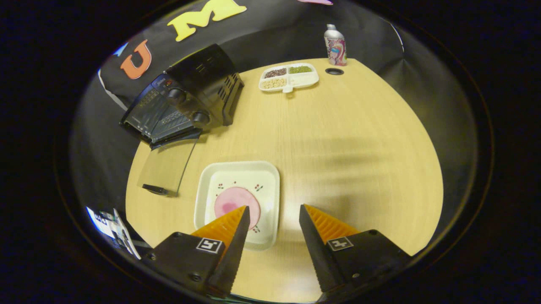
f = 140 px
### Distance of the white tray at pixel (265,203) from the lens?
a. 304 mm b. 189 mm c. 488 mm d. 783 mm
b

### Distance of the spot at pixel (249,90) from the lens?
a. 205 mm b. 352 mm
b

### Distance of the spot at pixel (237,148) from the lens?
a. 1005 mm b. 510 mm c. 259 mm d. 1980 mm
c

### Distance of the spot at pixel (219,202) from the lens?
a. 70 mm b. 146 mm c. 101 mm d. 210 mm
d

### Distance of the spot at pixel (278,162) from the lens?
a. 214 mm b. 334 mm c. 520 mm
a

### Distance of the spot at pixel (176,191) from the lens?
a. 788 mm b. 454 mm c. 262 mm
c

